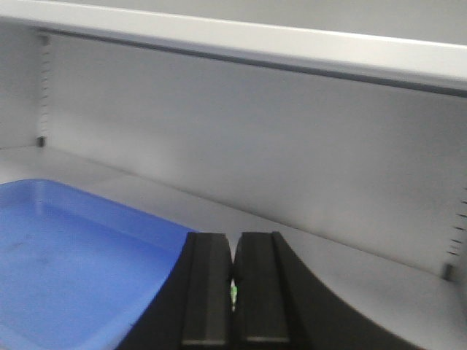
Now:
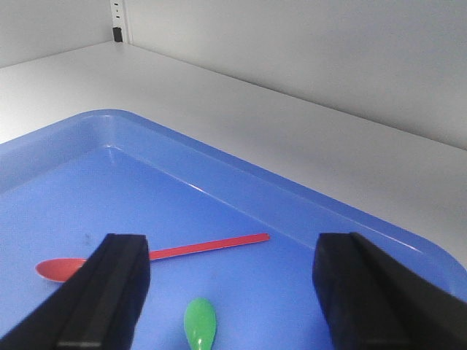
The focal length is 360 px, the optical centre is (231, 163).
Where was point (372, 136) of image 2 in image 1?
[205, 204]
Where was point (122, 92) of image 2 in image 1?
[46, 176]
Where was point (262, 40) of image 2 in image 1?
[145, 150]
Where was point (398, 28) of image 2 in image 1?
[215, 146]
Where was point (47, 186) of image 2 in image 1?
out of view
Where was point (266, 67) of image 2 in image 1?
[148, 166]
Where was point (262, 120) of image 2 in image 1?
[140, 194]
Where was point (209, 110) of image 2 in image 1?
[106, 188]
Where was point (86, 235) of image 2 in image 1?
[26, 235]
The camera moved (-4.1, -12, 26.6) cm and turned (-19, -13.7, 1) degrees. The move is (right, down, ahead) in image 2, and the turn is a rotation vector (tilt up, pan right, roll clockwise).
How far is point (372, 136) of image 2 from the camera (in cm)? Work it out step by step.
Same point in image 1: (205, 204)
Lens distortion: small
Without the rotation = (205, 204) rotated by (19, 13.7, -1) degrees = (292, 82)
Parallax in x = 292 - 372 = -80 px
Pixels from centre = 292 - 231 = 61 px
Depth = (focal length * move right - pixels from centre * move ahead) / parallax = (360 * (-4.1) - 61 * 26.6) / (-80) = (-1476 - 1622.6) / (-80) = -3098.6 / (-80) = 38.7 cm
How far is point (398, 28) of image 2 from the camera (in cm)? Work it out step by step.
Same point in image 1: (215, 146)
Lens distortion: small
Without the rotation = (215, 146) rotated by (19, 13.7, -1) degrees = (303, 17)
Parallax in x = 303 - 398 = -95 px
Pixels from centre = 303 - 231 = 72 px
Depth = (focal length * move right - pixels from centre * move ahead) / parallax = (360 * (-4.1) - 72 * 26.6) / (-95) = (-1476 - 1915.2) / (-95) = -3391.2 / (-95) = 35.7 cm
